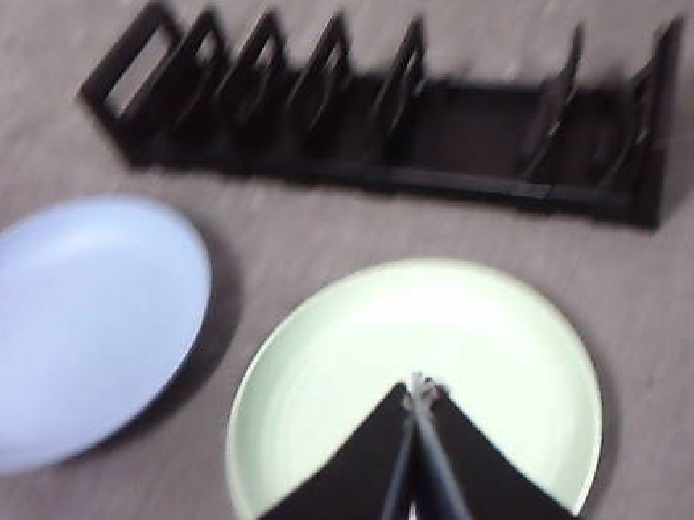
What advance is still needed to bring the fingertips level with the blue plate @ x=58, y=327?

~0.321 m

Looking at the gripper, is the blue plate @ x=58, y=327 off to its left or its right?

left

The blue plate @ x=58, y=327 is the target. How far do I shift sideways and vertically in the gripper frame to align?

0.241 m to the left and 0.146 m down

